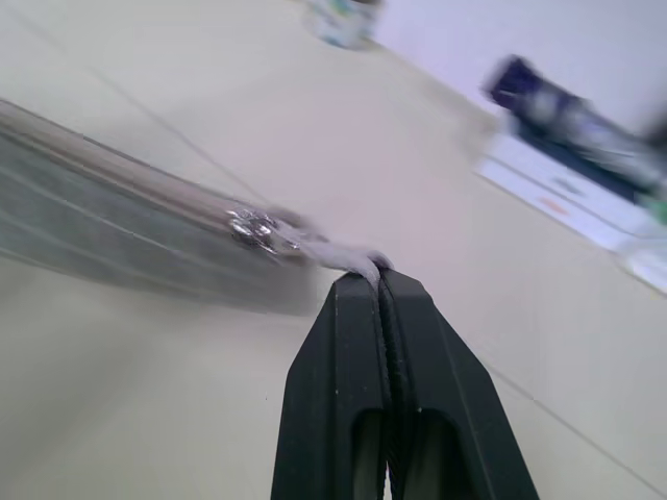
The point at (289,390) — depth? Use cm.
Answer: 6.2 cm.
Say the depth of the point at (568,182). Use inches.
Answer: 16.6 in.
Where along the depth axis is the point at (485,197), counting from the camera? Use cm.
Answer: 43.6 cm.
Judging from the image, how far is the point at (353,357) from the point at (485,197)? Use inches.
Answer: 16.2 in.
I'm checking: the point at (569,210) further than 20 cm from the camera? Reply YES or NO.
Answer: YES.
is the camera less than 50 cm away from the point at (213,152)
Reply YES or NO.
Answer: YES.
